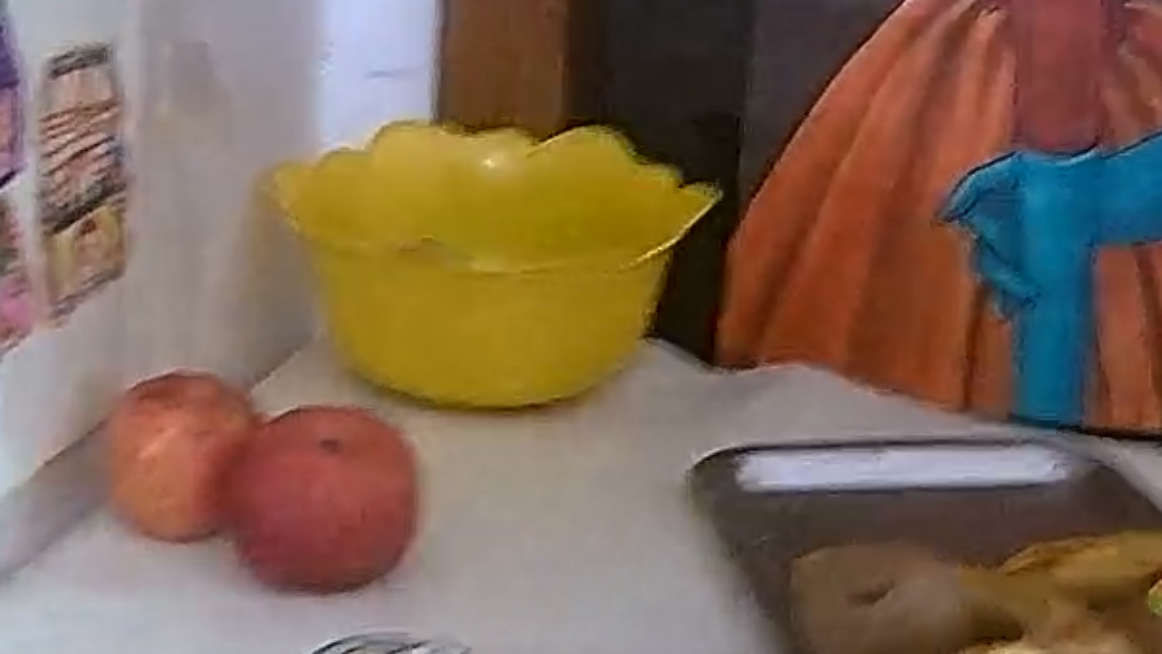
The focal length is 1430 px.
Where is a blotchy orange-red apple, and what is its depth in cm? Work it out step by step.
Position in the image: (321, 484)
Edge pixels: (227, 499), (418, 499)
Apparent size = 418 - 227 = 191 px
Real size ≈ 6.7 cm
Depth = focal length × real size / apparent size = 1430 × 6.7 / 191 = 50.2 cm
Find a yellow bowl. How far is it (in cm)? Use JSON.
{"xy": [480, 311], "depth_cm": 65.1}
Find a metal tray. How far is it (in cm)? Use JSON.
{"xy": [971, 501], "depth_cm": 61.0}
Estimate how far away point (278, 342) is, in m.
0.777
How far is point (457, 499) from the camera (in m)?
0.596
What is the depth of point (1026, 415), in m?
1.074
